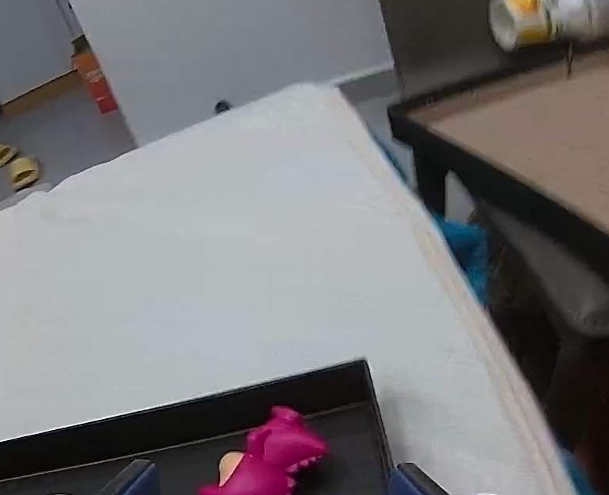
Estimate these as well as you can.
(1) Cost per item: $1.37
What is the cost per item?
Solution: The cost per item is $1.37.
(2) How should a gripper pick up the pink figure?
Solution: Gently, around its body
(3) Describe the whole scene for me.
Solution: A white surface fills much of the view, with a black tray at the bottom holding a bright pink toy. To the right is a dark-edged table with a brown top and a container on it. Yellow slippers and an orange-red box are on the floor in the background.
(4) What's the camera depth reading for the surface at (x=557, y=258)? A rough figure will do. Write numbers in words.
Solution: fourteen inches
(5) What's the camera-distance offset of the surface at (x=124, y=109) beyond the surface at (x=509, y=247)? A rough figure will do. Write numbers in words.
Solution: forty-five inches
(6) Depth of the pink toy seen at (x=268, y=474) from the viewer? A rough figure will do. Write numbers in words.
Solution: ten inches
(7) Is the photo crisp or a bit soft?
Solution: It's a bit soft, with blurry edges and little fine detail.
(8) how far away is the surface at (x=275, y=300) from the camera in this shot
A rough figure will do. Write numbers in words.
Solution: fifteen inches
